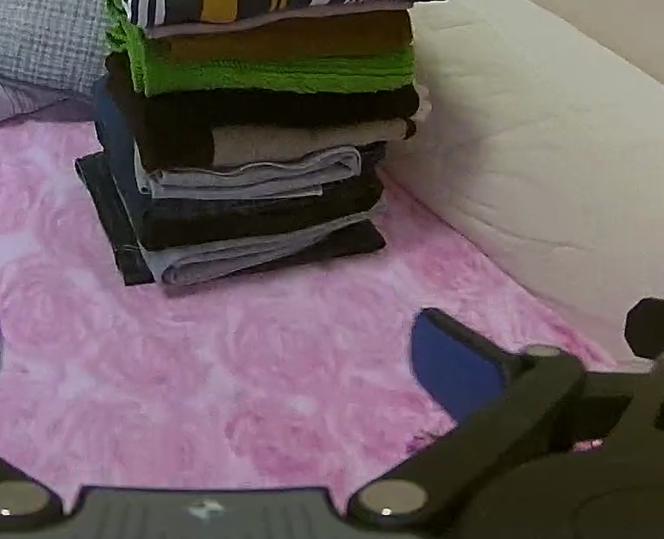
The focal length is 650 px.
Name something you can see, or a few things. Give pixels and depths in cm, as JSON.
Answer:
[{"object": "long white bolster", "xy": [569, 128], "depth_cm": 71.0}, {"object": "grey checked pillow", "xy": [52, 8], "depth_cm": 70.3}]

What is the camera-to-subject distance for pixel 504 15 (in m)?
0.768

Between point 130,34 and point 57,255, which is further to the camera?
point 57,255

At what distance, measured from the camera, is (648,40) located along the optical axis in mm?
745

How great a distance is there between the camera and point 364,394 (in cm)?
64.3

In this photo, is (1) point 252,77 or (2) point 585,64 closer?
(1) point 252,77

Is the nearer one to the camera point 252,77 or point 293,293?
point 252,77

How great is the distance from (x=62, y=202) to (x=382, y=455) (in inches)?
18.36

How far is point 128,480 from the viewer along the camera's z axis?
52.1 centimetres

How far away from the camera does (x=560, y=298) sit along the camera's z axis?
755mm

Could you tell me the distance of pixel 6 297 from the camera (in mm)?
609

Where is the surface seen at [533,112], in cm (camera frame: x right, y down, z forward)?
(24.7, -17.7, 72.9)

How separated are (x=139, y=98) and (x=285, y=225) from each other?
0.210 meters

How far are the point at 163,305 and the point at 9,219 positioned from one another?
215 mm

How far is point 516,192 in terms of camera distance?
2.465ft

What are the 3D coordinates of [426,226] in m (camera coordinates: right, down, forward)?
(0.123, -0.053, 0.828)

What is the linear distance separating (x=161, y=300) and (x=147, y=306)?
1.7 centimetres

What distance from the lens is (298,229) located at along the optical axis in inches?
27.22
